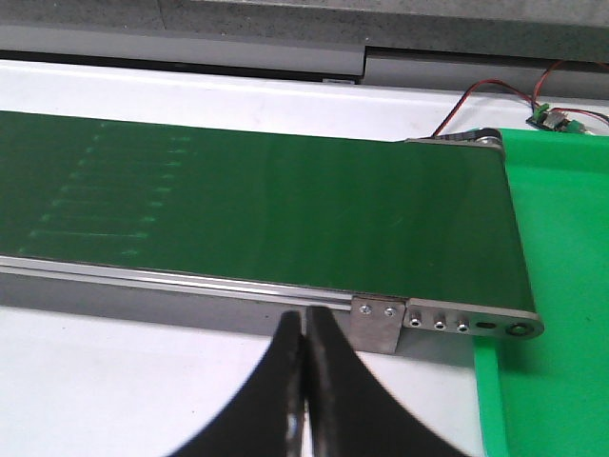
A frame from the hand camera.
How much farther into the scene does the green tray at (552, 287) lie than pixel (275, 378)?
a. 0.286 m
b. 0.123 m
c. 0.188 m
a
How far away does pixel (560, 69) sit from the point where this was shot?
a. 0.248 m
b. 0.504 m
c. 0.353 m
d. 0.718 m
b
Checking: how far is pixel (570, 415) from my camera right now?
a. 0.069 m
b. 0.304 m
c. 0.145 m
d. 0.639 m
b
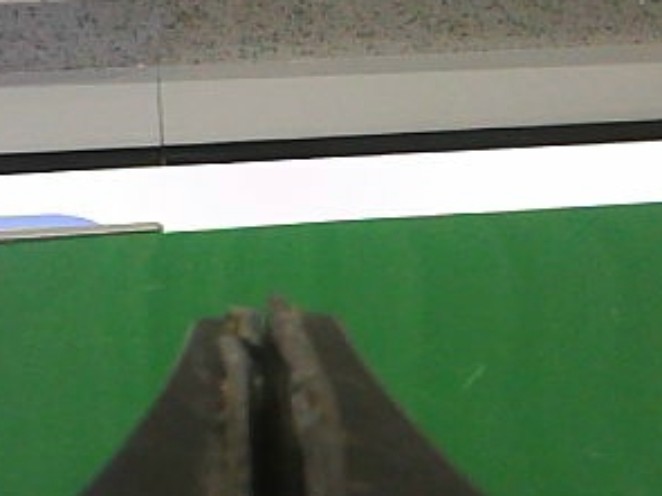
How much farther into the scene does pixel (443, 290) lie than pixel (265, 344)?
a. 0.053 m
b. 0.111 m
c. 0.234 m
c
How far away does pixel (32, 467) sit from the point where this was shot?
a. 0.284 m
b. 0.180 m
a
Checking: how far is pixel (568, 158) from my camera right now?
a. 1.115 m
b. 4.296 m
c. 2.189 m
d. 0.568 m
d
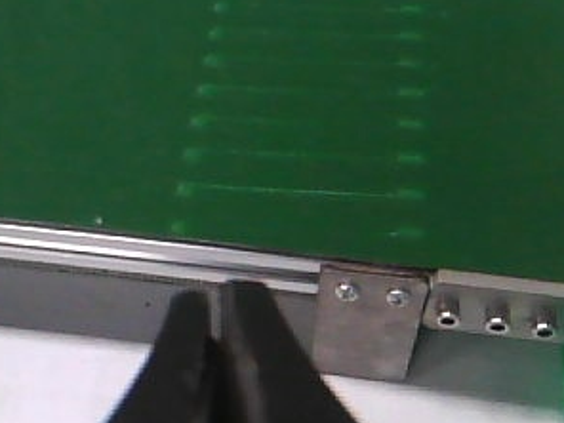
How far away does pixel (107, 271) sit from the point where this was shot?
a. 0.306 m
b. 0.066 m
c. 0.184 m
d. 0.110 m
a
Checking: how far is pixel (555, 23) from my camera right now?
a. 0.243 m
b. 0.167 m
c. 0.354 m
c
